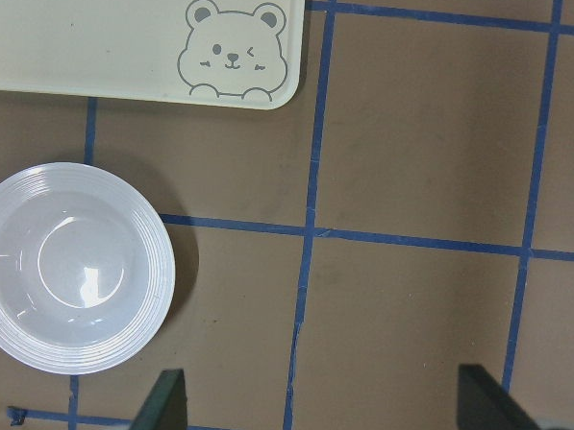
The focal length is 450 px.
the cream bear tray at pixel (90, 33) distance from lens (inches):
18.6
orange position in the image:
no orange in this image
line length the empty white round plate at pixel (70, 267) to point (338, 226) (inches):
11.7
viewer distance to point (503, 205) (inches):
19.1
